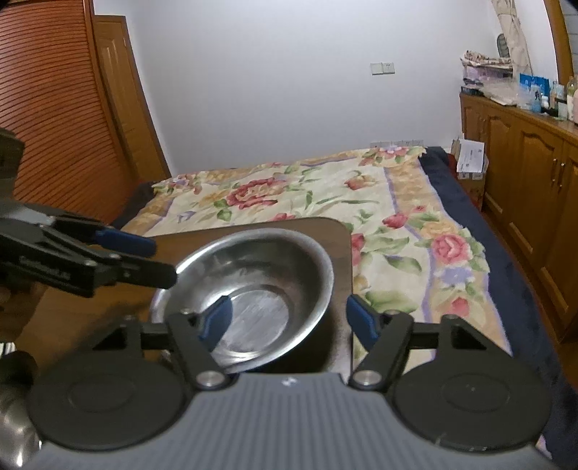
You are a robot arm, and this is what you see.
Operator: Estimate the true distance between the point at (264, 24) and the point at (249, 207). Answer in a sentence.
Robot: Taking depth into account, the point at (264, 24) and the point at (249, 207) are 1525 mm apart.
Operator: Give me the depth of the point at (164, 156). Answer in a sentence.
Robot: The depth of the point at (164, 156) is 2263 mm.
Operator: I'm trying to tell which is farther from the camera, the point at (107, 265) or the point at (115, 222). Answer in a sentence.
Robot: In this photo, of the point at (107, 265) and the point at (115, 222), the more distant one is the point at (115, 222).
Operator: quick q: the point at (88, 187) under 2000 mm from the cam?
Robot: yep
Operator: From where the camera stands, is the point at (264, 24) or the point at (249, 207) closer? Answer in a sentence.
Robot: Out of the point at (264, 24) and the point at (249, 207), closest to the camera is the point at (249, 207).
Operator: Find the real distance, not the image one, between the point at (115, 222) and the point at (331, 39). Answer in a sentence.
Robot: From the point at (115, 222) to the point at (331, 39) it is 1800 mm.
